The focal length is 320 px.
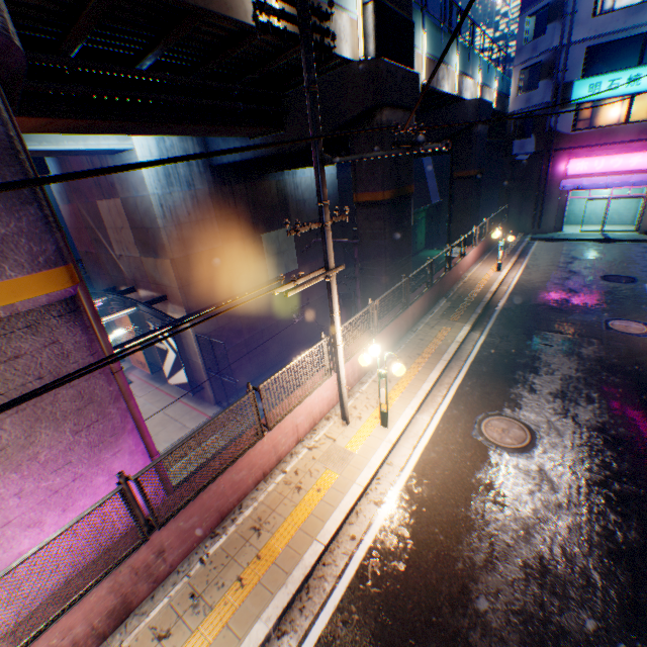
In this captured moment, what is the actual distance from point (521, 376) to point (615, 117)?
22744 millimetres

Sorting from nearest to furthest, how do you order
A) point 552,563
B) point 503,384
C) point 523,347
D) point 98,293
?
point 552,563, point 503,384, point 523,347, point 98,293

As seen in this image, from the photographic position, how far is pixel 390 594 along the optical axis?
514 cm

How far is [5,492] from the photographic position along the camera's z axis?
489 centimetres

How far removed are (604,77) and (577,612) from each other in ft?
93.2

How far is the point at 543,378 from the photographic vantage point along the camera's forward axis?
959 cm

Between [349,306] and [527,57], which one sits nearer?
[349,306]

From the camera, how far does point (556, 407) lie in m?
8.45

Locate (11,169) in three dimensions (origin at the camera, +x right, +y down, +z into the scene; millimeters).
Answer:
(-4199, -2076, 4355)

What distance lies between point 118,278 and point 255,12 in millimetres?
20142

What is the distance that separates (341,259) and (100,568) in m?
25.6

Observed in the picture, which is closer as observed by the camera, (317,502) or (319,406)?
(317,502)

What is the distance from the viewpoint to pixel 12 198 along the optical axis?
14.4 ft

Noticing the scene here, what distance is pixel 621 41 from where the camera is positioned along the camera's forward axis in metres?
19.7

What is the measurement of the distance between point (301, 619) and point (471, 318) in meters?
11.4

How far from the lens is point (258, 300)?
21094 mm

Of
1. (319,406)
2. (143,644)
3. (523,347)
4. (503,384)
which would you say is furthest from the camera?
(523,347)

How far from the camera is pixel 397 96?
12.0 metres

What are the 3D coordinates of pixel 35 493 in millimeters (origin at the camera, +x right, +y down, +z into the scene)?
(-4619, 2736, 5195)

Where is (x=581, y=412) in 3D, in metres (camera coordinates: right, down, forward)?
(6.54, 2.27, 8.20)

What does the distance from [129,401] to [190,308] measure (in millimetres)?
11027

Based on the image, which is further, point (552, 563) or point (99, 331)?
point (99, 331)

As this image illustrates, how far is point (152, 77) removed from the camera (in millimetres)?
8914
